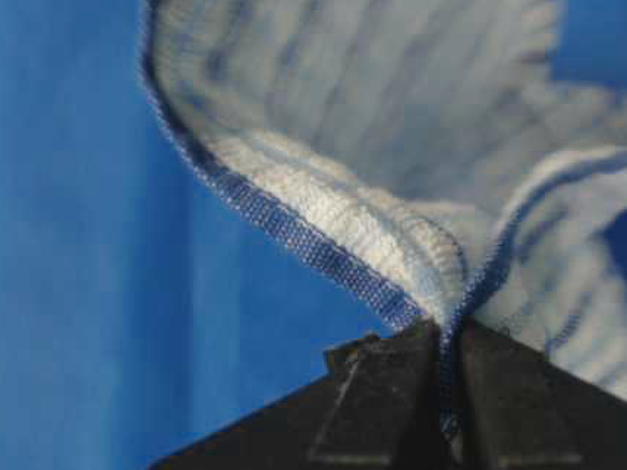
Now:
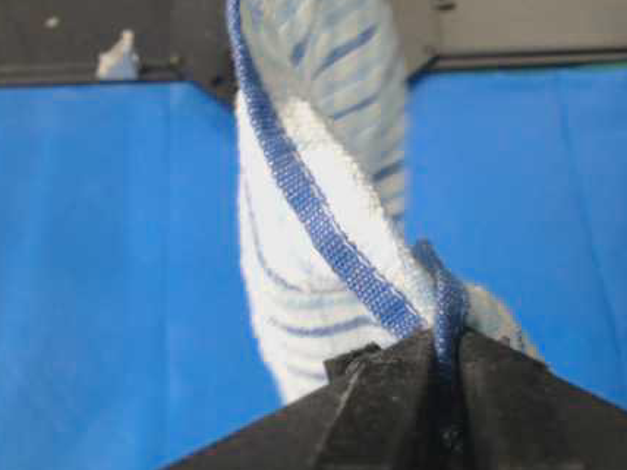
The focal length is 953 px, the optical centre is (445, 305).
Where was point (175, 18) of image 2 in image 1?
out of view
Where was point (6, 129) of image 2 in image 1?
out of view
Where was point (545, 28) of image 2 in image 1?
out of view
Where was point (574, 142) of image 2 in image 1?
out of view
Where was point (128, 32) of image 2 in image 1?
out of view
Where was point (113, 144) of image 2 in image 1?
out of view
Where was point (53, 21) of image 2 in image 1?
out of view
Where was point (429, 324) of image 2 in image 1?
moved
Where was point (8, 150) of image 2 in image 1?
out of view
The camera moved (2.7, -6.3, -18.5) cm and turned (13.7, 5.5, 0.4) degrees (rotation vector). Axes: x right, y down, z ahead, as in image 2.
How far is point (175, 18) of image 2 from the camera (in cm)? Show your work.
Match in image 1: out of view, so can't triangulate
Depth ≈ 66.1 cm
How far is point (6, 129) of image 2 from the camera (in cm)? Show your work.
Match in image 1: out of view, so can't triangulate
Depth ≈ 62.0 cm
